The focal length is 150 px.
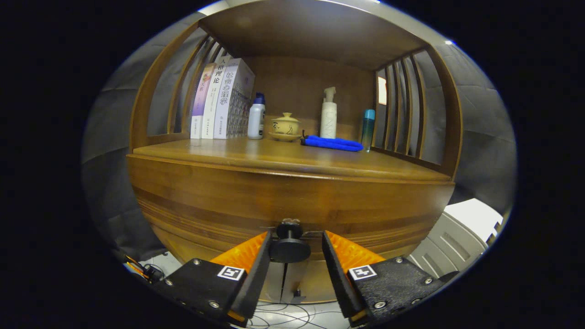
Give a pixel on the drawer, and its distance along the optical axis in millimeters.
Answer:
(293,201), 140 millimeters

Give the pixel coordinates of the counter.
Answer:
(284, 157)

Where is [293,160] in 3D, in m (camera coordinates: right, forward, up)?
(-0.003, 0.152, 0.012)

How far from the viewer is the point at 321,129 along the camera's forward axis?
384 mm

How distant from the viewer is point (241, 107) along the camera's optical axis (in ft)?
1.165

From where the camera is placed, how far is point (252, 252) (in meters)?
0.100

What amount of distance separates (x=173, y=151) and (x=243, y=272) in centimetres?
17.8

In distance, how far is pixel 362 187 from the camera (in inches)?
5.47

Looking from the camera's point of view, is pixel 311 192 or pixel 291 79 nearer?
pixel 311 192

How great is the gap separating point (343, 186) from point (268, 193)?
0.233 ft

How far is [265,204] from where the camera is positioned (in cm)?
13.9

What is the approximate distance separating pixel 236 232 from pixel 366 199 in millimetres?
150

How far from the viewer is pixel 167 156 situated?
0.129 m

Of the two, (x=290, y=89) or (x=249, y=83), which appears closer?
(x=249, y=83)

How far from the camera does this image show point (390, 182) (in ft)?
0.456

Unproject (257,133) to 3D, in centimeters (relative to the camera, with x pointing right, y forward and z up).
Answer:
(-9.5, 34.5, 10.4)

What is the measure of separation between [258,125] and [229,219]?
27.0 centimetres

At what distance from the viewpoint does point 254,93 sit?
41.5 cm

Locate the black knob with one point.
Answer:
(289, 246)
